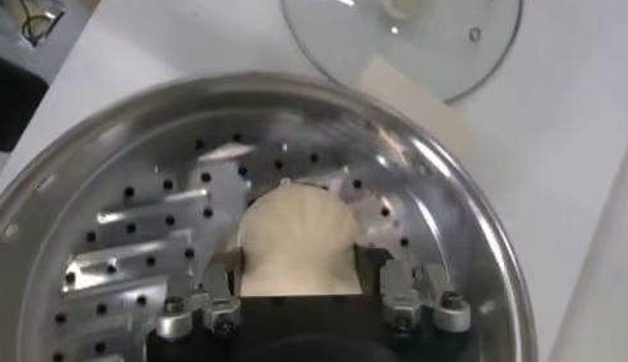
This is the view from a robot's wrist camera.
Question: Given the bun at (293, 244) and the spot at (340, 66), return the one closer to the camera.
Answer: The bun at (293, 244)

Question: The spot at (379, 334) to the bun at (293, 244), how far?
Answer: 8.7 cm

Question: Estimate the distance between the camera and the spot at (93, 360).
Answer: 25.9 cm

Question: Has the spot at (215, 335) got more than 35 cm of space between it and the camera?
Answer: No

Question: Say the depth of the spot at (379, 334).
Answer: 15.0 cm

